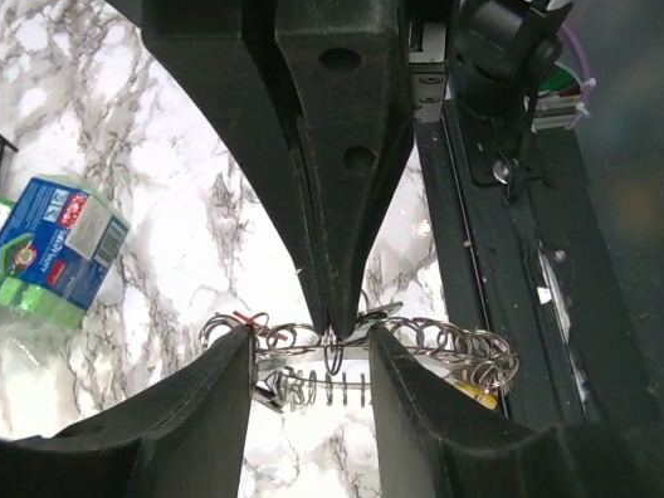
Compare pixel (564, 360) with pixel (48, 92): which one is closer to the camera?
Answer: Pixel (564, 360)
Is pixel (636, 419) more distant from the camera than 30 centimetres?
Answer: Yes
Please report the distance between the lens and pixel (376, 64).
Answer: Approx. 9 centimetres
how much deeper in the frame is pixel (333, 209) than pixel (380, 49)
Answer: Approx. 5 centimetres
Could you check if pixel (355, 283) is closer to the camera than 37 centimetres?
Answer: Yes
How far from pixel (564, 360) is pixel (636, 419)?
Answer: Approx. 7 centimetres
